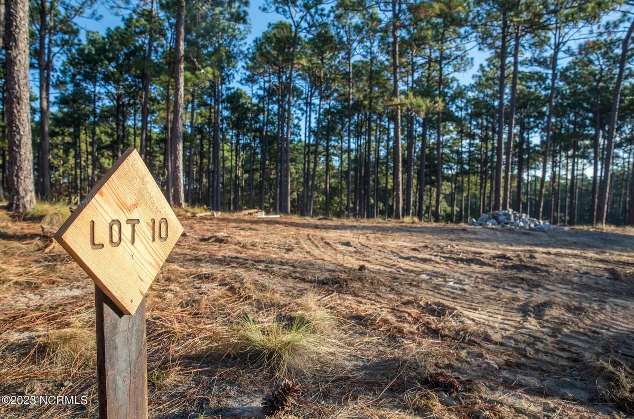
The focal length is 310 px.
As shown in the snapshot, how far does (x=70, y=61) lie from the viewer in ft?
64.0

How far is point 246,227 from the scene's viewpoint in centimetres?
758

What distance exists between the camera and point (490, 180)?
29000 millimetres

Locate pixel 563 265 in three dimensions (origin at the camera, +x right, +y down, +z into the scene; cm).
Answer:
(436, 99, 553)

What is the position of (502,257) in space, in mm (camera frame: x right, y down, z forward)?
(3575, 925, 6020)

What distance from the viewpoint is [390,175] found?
3912 cm

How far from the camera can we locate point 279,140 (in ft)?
80.5

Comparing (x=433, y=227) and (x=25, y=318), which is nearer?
(x=25, y=318)

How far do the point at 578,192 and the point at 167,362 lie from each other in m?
61.7

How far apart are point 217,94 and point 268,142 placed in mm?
9875

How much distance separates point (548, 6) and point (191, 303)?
1815 centimetres

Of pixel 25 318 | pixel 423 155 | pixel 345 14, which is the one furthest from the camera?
pixel 423 155

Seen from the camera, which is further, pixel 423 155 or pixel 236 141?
pixel 236 141

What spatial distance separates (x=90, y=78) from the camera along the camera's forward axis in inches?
832

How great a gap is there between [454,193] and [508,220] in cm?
2473

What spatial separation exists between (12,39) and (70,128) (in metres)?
27.6

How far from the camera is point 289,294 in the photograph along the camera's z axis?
3.29 meters

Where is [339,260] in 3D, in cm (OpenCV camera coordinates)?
(36, 83, 507)

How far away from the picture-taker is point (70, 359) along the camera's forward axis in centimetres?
193

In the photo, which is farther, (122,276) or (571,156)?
(571,156)

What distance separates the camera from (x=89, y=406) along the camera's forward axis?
1593 millimetres

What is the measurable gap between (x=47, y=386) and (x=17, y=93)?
6855mm

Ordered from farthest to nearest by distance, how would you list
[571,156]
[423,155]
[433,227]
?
[571,156] → [423,155] → [433,227]
